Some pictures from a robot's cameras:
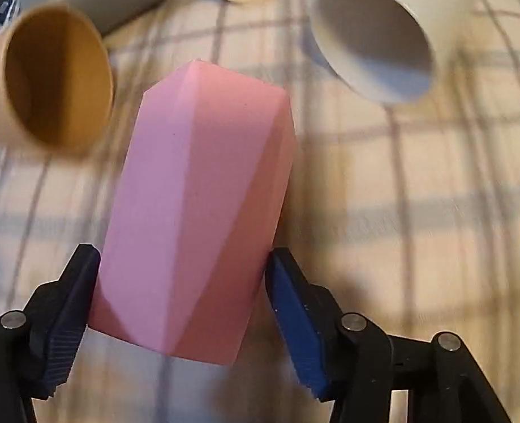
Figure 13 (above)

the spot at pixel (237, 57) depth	0.201 m
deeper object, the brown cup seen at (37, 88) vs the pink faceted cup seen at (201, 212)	The brown cup
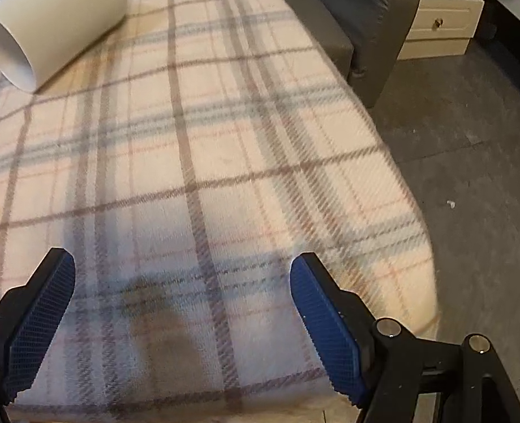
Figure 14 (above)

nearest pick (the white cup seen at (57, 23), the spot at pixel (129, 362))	The spot at pixel (129, 362)
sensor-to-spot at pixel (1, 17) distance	0.139 m
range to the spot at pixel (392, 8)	0.472 m
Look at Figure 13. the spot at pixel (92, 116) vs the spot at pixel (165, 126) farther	The spot at pixel (92, 116)
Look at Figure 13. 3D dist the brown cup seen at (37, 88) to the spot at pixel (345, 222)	0.225 m
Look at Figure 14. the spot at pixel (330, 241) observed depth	0.151 m
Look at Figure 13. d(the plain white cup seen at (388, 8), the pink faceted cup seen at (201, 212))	0.139 m
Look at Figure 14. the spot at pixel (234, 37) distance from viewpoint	0.224 m
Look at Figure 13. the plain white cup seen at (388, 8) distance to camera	0.146 m
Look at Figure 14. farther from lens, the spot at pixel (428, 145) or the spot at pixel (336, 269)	The spot at pixel (428, 145)
